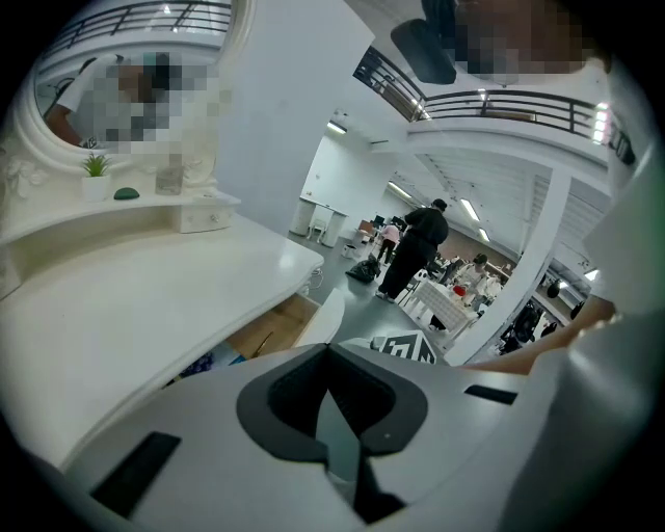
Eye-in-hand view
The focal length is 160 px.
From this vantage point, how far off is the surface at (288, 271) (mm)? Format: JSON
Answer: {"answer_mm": 351}
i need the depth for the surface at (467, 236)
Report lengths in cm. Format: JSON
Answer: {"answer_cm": 409}
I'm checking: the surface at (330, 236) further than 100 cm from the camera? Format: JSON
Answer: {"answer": true}
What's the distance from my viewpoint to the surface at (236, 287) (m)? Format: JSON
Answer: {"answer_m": 0.25}
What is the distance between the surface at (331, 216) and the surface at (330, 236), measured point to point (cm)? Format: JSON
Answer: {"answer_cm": 40}
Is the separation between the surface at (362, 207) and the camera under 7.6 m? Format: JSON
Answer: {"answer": true}
